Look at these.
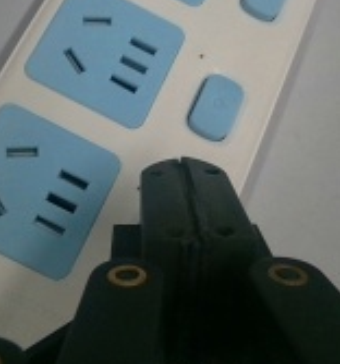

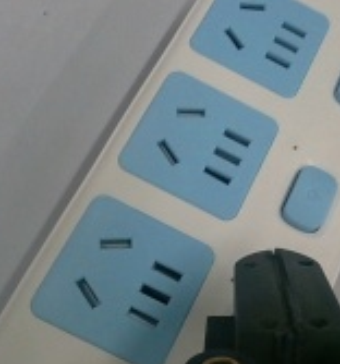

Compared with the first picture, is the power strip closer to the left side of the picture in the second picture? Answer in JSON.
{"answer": "no"}
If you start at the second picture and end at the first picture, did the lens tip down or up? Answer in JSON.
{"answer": "down"}
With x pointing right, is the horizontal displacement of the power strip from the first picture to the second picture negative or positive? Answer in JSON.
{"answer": "positive"}
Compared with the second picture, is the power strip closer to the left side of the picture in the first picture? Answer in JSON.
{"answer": "yes"}
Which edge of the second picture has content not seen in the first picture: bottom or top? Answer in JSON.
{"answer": "top"}
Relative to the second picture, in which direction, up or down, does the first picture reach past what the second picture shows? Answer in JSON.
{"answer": "down"}
